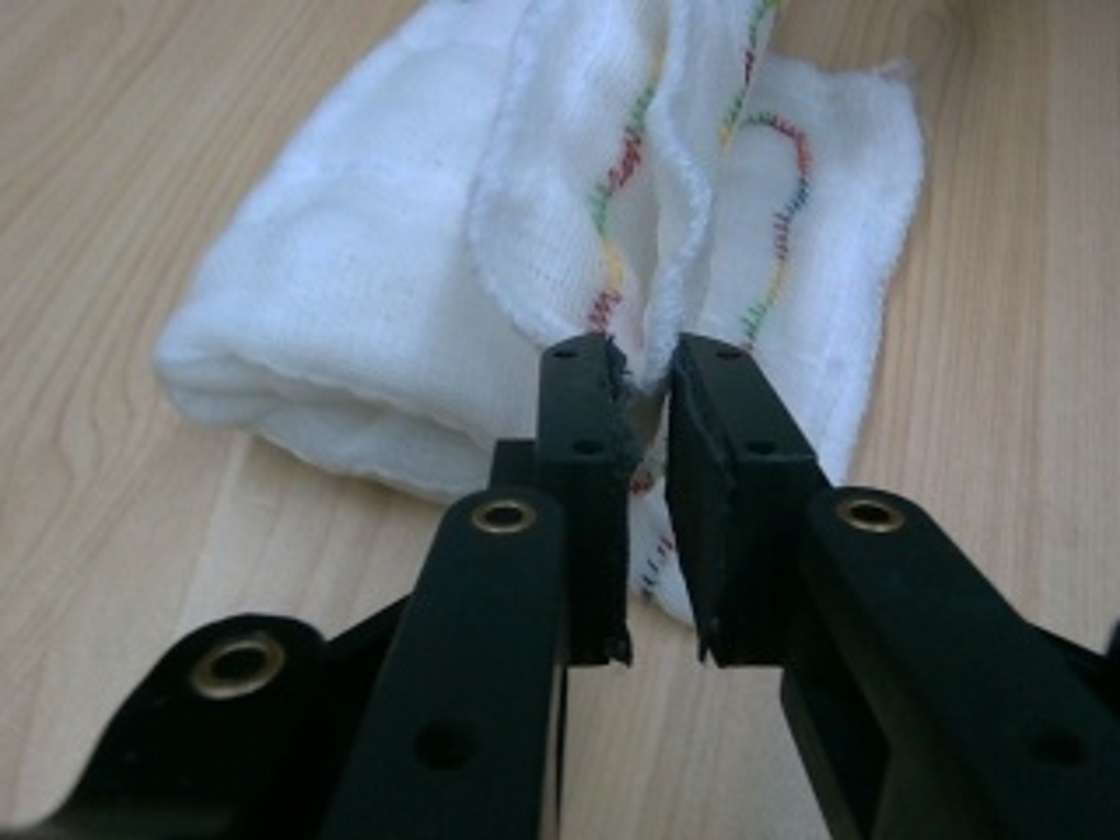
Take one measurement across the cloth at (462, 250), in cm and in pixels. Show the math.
Physical size ≈ 15.0 cm
Edge pixels: (211, 250), (897, 250)
Size in the image = 897 − 211 = 686 px
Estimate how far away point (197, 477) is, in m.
0.158
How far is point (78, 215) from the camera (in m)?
0.193
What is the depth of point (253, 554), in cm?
15.0
